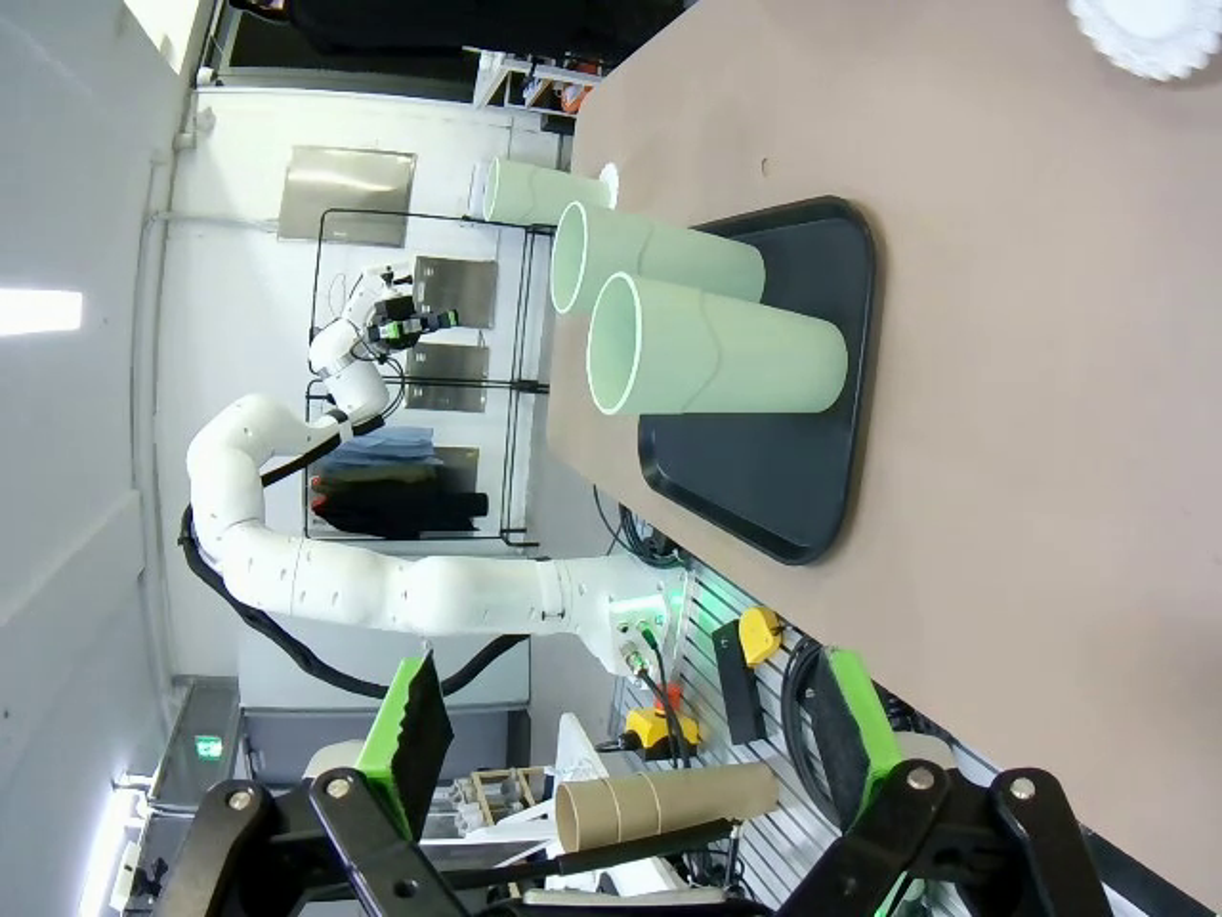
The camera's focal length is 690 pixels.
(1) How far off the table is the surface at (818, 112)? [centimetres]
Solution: Around 0.0 cm
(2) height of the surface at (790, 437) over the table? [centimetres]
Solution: Around 0.0 cm
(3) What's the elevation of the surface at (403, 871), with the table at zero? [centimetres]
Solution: Around 30.4 cm
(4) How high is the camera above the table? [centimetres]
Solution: Around 30.9 cm
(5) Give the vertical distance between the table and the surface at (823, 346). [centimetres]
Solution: Around 2.3 cm
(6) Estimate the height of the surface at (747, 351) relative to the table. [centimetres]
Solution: Around 8.6 cm
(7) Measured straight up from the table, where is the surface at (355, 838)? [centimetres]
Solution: Around 31.0 cm
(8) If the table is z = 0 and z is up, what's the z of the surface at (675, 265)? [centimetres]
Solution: Around 8.8 cm
